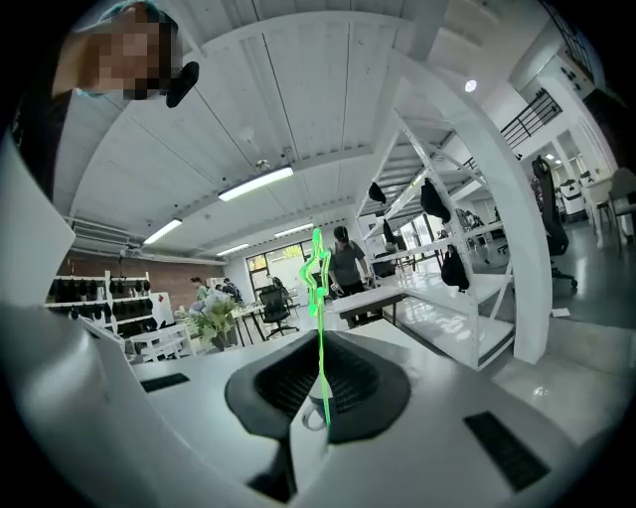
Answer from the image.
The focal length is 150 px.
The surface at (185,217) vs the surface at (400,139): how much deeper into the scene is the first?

5.6 feet

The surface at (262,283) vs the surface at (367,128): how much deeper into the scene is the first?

10.1 feet

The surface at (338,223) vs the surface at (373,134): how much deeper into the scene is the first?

12.1 feet

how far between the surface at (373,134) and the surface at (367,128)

0.6 feet

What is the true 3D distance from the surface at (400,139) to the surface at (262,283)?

17.9 feet

